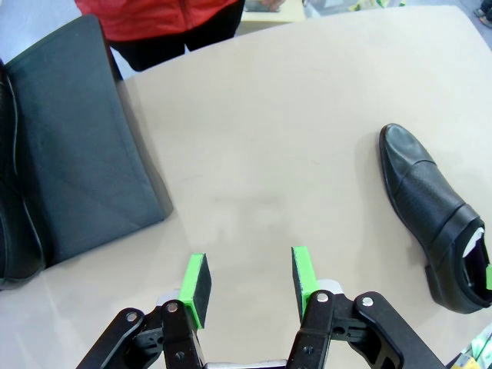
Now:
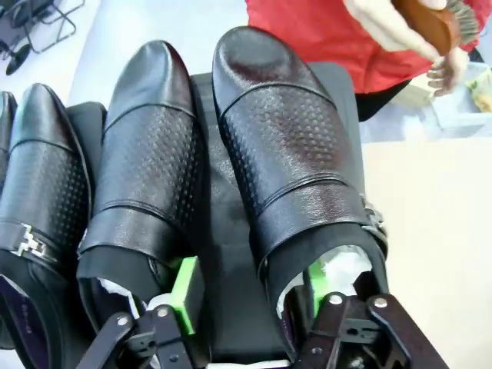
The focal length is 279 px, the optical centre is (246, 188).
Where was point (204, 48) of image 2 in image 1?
hidden
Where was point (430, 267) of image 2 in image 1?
[244, 146]
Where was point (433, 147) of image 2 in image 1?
[227, 47]
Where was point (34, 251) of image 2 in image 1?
out of view
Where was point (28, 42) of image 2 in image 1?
out of view
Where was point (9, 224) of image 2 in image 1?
out of view
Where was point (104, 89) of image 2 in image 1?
hidden
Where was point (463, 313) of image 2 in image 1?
[305, 184]
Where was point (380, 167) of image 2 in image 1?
[173, 79]
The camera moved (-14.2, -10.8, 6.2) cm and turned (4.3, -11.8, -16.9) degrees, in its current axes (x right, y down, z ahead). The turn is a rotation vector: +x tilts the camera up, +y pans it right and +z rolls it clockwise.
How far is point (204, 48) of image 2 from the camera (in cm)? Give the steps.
In image 1: hidden, so can't triangulate
Depth ≈ 149.9 cm
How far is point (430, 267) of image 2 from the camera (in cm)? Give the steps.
In image 1: (244, 146)
Lens distortion: too large to triangulate
Depth ≈ 27.3 cm
